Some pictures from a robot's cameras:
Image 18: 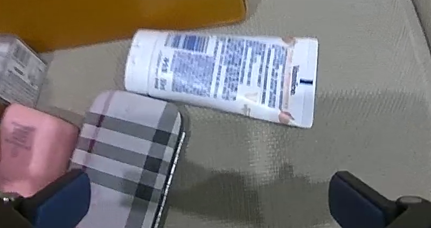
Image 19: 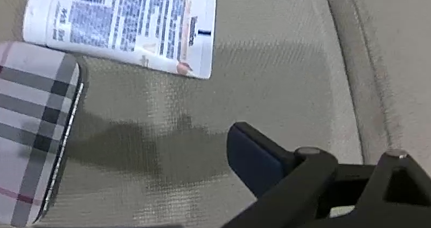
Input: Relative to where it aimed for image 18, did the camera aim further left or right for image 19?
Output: Right.
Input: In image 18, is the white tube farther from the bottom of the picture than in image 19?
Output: No.
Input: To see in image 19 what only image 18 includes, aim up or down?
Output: Up.
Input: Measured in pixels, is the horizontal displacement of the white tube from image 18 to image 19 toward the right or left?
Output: Left.
